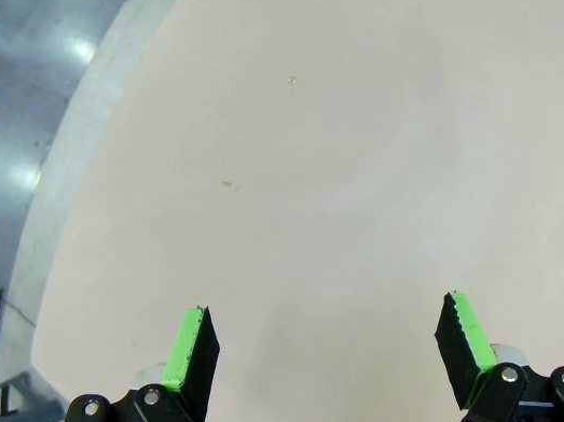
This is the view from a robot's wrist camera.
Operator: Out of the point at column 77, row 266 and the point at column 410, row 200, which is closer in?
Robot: point at column 410, row 200
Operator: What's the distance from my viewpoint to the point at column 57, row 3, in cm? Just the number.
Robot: 162.9
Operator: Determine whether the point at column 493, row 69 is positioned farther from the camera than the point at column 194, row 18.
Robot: no
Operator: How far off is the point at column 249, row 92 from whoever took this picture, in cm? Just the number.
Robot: 37.1
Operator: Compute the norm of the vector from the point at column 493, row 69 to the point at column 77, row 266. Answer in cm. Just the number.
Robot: 48.2
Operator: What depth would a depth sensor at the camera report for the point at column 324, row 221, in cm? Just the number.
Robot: 34.0
